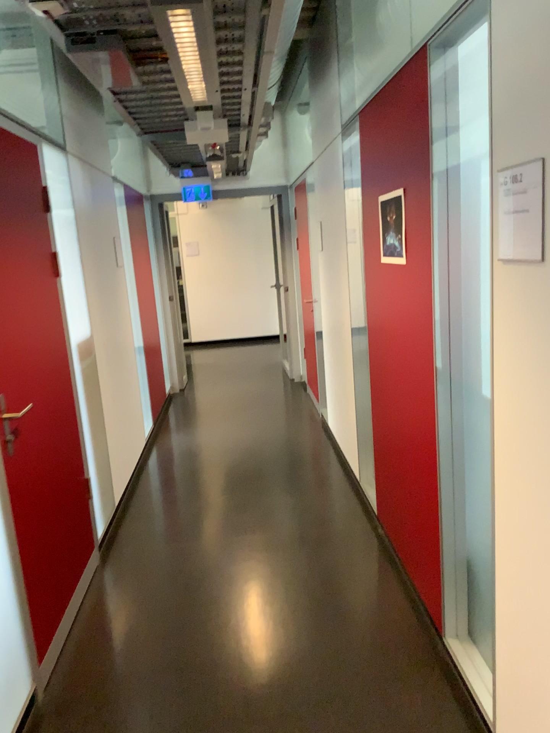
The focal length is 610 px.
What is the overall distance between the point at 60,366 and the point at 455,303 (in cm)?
178

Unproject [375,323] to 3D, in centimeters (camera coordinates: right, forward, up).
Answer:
(47, 281, 16)

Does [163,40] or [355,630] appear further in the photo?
[355,630]

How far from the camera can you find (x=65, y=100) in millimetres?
3498

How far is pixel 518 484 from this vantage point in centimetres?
153

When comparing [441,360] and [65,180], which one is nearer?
[441,360]

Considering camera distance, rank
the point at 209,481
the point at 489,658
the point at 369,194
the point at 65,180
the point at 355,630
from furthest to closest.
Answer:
the point at 209,481, the point at 65,180, the point at 369,194, the point at 355,630, the point at 489,658

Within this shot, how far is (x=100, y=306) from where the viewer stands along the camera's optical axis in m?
3.85

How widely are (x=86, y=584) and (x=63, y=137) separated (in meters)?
2.37

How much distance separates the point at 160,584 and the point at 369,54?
3.02 m

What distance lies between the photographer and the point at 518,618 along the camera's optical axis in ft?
5.11

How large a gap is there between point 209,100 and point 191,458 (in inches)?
107

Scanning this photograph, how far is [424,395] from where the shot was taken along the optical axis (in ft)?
7.33

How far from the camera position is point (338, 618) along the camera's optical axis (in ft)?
8.43

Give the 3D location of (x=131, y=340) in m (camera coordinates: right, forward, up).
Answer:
(-1.05, 4.48, 0.13)

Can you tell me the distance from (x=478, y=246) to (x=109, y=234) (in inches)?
119

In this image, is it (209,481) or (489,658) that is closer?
(489,658)

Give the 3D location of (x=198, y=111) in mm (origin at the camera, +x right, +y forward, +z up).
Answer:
(-402, 3215, 1305)

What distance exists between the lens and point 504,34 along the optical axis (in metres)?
1.31

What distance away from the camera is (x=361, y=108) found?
298 cm

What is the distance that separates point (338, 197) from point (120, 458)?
223 cm

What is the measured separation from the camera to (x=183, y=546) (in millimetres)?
3301

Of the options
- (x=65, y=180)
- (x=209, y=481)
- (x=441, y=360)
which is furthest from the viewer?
(x=209, y=481)
